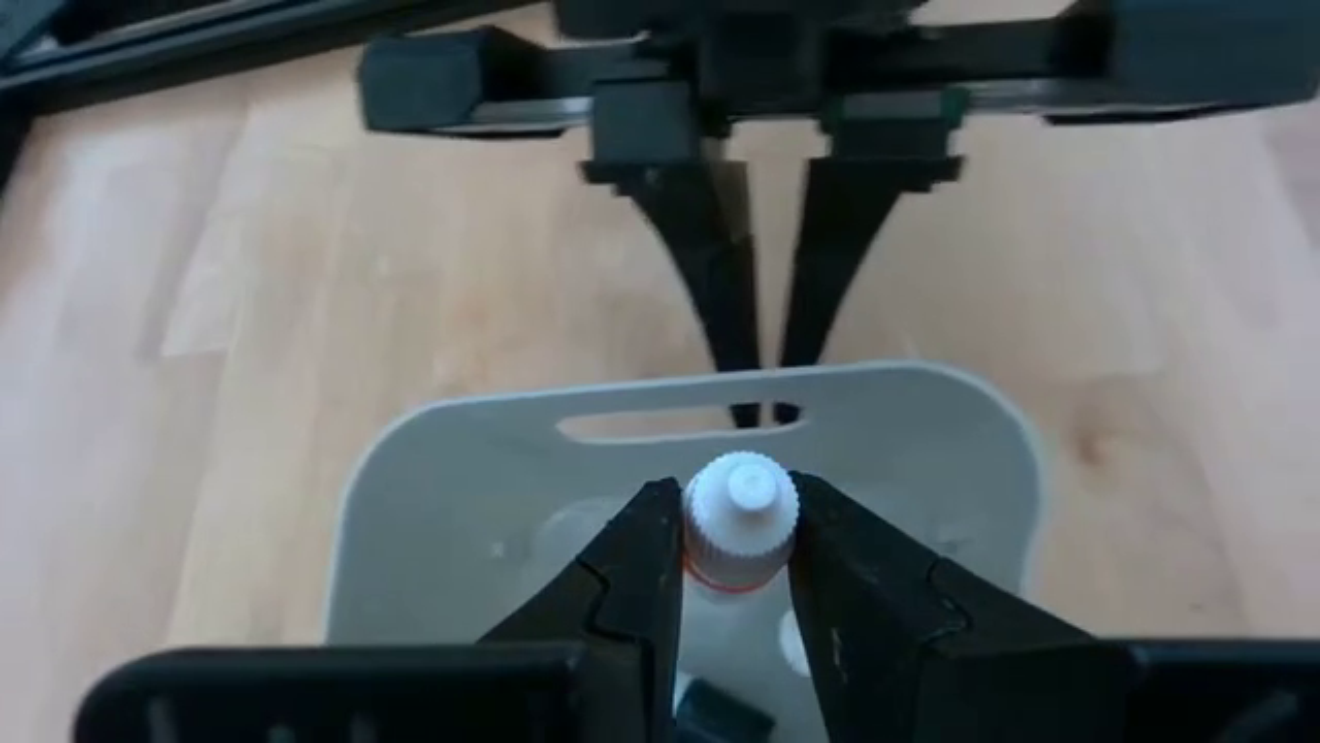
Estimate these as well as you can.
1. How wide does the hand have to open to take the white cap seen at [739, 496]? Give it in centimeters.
1.5 cm.
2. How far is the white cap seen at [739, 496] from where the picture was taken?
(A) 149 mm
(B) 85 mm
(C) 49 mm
B
